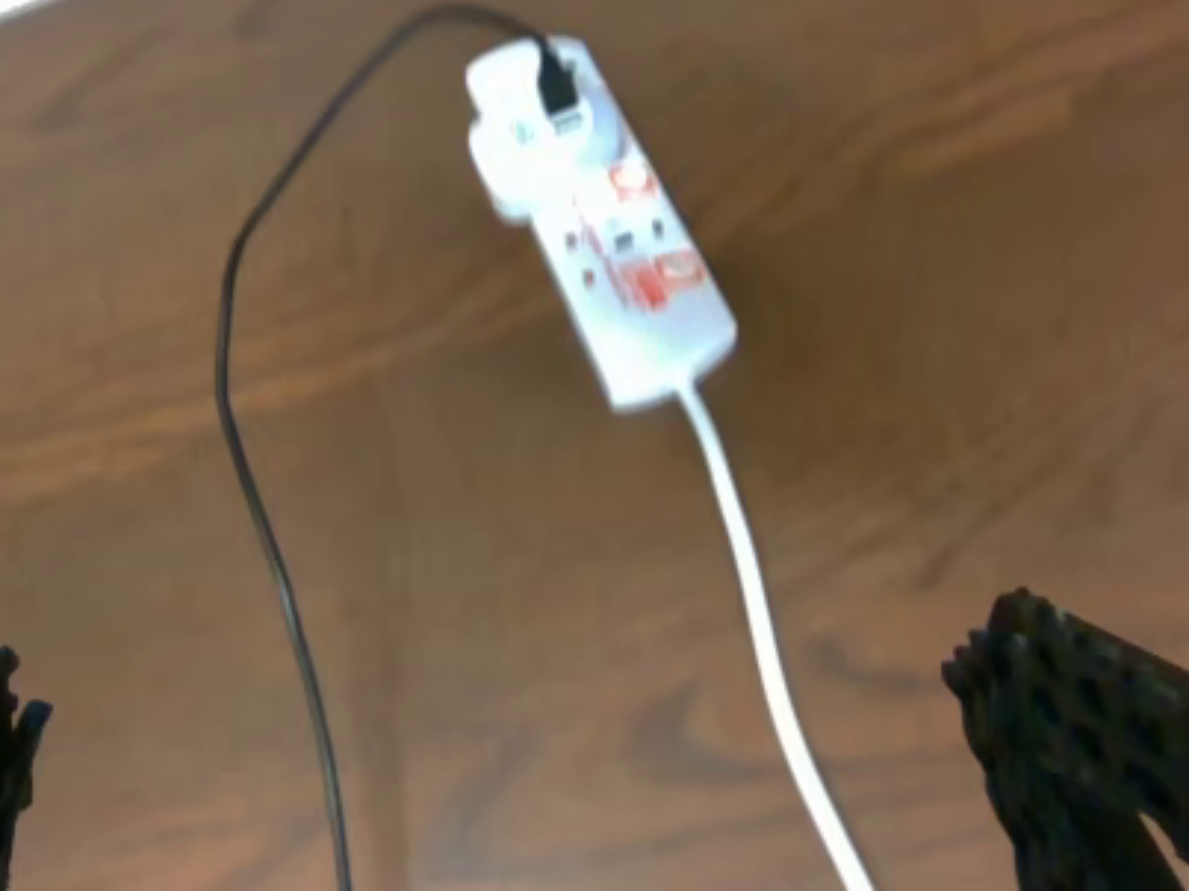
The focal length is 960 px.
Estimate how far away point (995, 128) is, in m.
0.467
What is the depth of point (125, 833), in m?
0.403
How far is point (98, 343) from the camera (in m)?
0.512
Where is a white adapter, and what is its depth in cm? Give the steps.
Pixel: (564, 166)
Edges: (541, 245), (657, 181)
Span in the image = √((657 - 541)² + (245 - 181)²) = 132 px
Physical span ≈ 6.5 cm
Depth = focal length · physical span / span in the image = 960 · 6.5 / 132 = 47.3 cm
